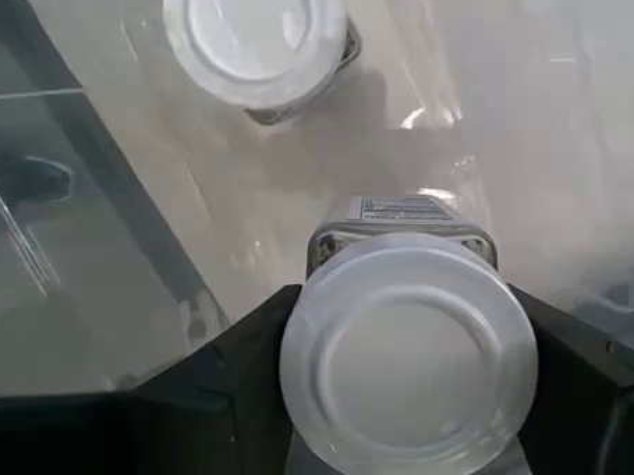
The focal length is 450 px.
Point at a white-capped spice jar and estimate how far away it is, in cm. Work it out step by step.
Pixel: (407, 350)
Opposite edges: (280, 353), (537, 353)
Apparent size = 537 - 280 = 257 px
True size: about 4.5 cm
Depth = focal length * true size / apparent size = 450 * 4.5 / 257 = 7.9 cm
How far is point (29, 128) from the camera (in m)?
0.227
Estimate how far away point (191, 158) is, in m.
0.231
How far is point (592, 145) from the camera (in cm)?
23.2
